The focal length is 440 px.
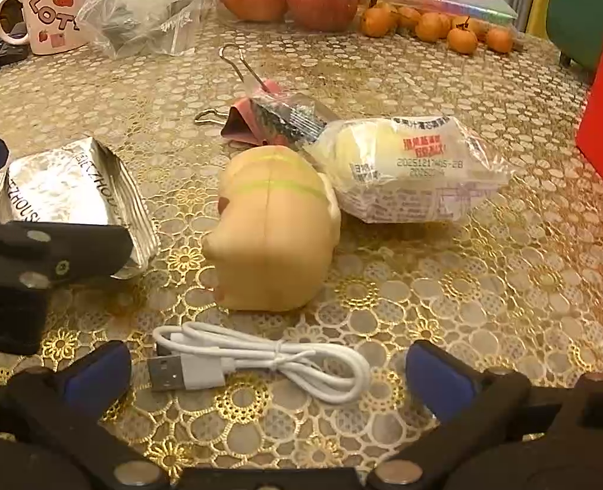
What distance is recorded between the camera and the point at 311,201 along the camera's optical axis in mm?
159

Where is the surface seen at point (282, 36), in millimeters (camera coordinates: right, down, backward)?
(-18, -225, -442)

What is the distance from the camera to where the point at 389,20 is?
1.492 ft

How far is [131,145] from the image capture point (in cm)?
26.7

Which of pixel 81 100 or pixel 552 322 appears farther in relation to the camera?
pixel 81 100

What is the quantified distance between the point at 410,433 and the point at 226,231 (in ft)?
0.308

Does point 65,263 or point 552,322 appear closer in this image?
point 65,263

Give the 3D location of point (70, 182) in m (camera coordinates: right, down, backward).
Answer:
(-0.100, -0.027, -0.172)

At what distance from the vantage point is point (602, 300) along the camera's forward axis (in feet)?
0.610

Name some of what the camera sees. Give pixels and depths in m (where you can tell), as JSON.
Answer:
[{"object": "foil packet", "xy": [72, 199], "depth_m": 0.167}, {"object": "coiled white USB cable", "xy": [262, 363]}, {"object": "pig toy", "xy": [274, 232], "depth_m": 0.146}]

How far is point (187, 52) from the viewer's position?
15.82 inches

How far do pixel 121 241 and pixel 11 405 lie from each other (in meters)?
0.088

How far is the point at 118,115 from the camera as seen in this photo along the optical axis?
30.0 cm

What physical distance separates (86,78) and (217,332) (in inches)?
12.74

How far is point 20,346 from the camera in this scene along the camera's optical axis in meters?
0.089

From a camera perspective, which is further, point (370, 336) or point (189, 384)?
point (370, 336)

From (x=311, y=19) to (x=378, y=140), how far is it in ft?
1.117

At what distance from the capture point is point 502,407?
0.240 ft
